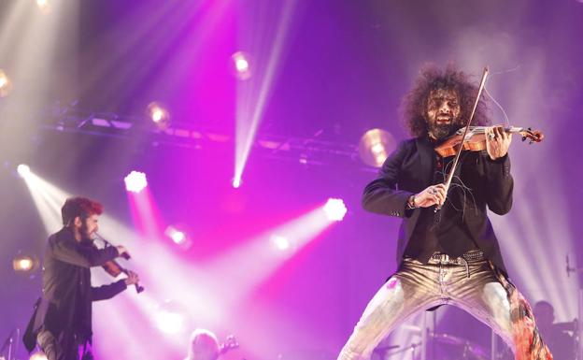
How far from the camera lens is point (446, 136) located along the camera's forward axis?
3879mm

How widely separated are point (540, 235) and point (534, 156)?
1.39m

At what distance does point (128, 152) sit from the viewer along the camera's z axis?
41.8 feet

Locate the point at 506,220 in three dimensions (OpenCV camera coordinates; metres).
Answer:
(3.85, 0.72, 12.09)

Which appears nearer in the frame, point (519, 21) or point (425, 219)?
point (425, 219)

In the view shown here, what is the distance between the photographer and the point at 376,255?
1468 cm

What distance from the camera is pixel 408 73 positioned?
470 inches

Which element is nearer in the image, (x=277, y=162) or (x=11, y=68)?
(x=11, y=68)

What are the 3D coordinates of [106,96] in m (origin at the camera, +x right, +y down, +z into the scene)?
(-3.20, -1.43, 11.66)

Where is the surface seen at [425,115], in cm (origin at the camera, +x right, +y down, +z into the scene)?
(83, -40, 418)

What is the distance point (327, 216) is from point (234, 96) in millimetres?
3297

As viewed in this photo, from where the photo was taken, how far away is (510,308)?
10.7 feet

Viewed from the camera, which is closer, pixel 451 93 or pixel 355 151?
pixel 451 93

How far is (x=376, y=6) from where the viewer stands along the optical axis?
11320mm

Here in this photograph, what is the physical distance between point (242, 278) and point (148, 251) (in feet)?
6.56

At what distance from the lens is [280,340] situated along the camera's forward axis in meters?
13.7

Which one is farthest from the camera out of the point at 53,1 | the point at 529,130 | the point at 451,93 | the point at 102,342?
the point at 102,342

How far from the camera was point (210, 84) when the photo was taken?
11930 millimetres

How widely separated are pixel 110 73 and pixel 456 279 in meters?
9.15

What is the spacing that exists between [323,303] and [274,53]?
17.8ft

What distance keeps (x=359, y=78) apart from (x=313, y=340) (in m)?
5.46

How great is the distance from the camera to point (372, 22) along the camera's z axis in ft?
37.7

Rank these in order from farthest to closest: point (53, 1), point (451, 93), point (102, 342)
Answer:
point (102, 342), point (53, 1), point (451, 93)
